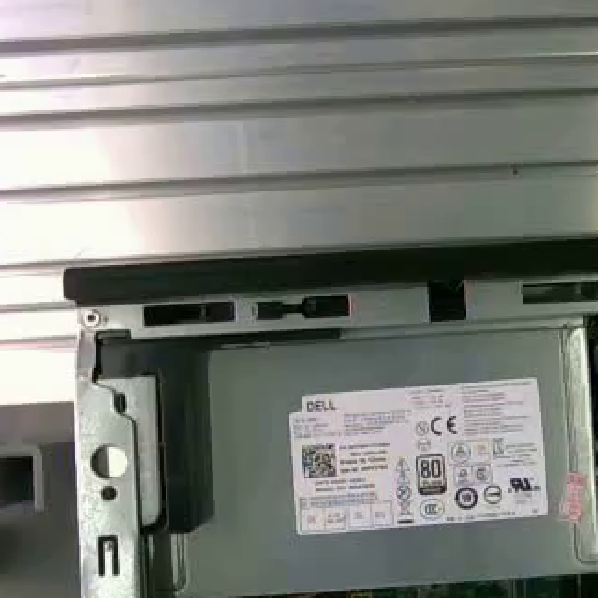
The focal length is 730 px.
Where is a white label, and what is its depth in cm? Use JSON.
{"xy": [442, 453], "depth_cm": 22.3}
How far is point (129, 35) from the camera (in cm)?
38.3
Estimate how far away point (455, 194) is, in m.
0.39
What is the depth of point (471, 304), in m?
0.21
